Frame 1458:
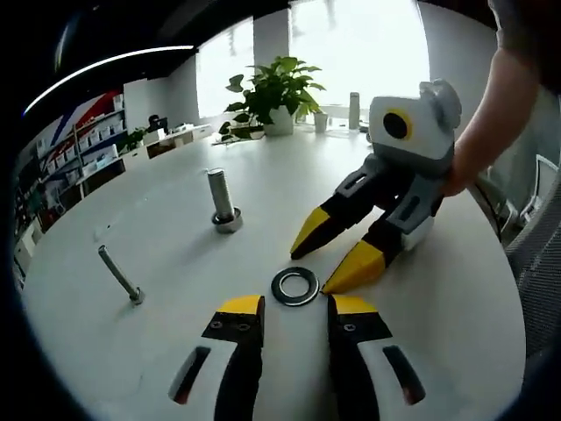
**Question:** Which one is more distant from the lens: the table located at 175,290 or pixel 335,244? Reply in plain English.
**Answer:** Pixel 335,244, I'd say.

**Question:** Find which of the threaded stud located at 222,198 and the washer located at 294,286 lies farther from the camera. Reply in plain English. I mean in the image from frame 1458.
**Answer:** My answer is the threaded stud.

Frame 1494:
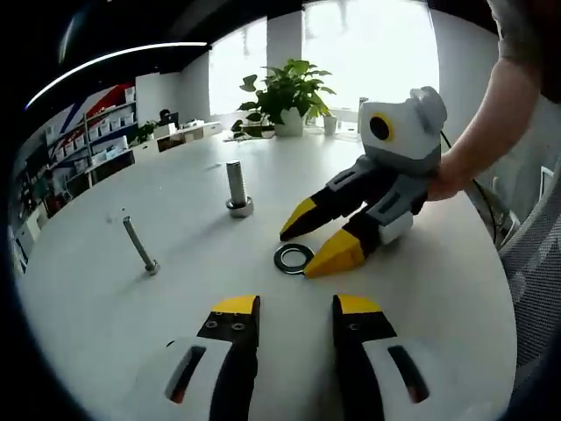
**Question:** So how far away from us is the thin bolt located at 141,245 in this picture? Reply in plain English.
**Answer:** 121mm from the camera.

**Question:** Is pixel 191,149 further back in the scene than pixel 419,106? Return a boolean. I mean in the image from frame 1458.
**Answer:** true

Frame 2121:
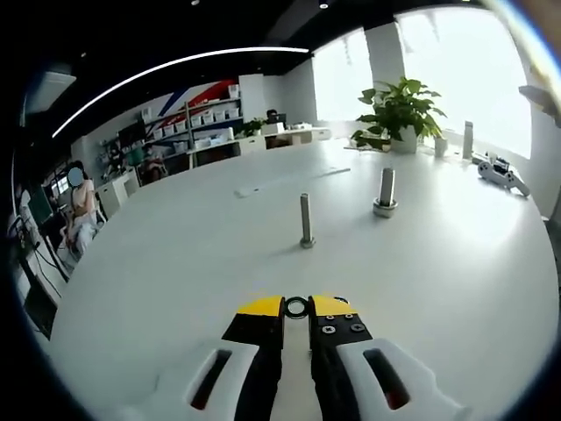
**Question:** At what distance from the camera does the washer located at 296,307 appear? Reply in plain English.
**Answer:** Around 110mm.

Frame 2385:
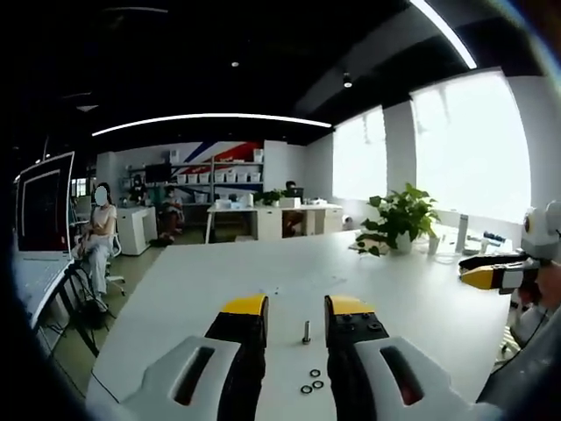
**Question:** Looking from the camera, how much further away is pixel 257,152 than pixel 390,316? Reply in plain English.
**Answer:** 4263mm.

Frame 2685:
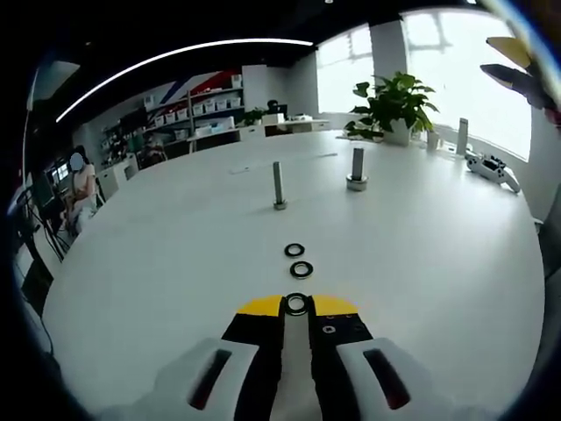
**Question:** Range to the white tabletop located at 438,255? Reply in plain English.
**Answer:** 135mm.

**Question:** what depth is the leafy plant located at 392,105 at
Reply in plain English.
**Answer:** The depth is 557mm.

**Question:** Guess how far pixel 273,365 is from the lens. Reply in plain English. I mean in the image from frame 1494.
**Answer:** It's roughly 79mm from the lens.

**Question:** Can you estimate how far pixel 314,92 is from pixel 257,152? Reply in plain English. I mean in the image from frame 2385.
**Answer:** About 2206mm apart.

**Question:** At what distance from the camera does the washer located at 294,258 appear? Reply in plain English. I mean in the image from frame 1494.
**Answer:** 156mm, roughly.

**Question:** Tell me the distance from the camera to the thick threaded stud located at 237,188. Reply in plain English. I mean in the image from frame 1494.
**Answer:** Approximately 196mm.

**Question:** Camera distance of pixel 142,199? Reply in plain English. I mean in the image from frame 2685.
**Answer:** Pixel 142,199 sits about 323mm away.

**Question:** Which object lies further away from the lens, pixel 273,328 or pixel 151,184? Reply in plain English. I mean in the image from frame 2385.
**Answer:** Pixel 151,184.

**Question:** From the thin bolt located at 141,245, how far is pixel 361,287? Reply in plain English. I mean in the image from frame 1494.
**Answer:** Around 190mm, point to point.

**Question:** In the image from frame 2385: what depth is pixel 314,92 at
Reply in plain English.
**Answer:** About 3084mm from the camera.

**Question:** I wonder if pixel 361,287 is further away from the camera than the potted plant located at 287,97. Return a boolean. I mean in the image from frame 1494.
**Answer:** false

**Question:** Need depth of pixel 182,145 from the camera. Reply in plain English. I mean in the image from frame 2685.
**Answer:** Estimated at 4090mm.

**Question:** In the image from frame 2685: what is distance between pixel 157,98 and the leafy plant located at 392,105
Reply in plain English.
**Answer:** Approximately 5647mm.

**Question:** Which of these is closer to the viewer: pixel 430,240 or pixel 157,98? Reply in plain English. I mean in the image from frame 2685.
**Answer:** Going with pixel 430,240.

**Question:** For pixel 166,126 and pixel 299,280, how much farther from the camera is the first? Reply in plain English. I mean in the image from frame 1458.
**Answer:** About 2166mm.

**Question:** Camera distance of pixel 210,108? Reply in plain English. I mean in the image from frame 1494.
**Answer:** 3194mm, roughly.

